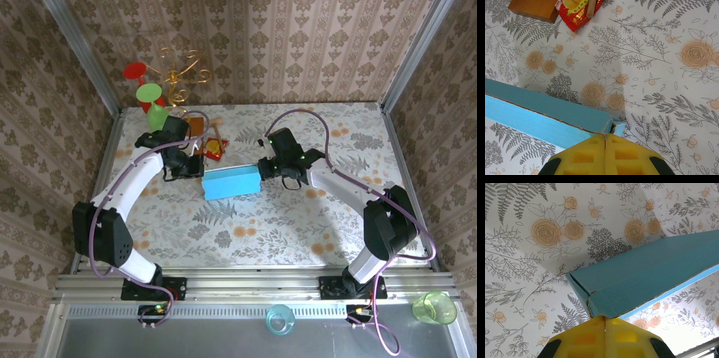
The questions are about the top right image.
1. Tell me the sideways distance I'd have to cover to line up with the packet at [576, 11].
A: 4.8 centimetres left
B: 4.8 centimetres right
A
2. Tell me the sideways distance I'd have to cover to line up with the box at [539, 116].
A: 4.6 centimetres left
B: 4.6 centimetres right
A
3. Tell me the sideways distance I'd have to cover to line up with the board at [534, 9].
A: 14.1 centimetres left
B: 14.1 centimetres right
A
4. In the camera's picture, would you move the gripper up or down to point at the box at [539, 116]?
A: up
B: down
A
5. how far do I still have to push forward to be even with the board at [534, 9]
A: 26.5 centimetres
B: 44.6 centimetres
A
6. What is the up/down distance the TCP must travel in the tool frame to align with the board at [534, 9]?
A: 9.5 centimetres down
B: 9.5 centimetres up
B
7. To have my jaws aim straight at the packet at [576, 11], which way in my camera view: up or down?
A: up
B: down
A
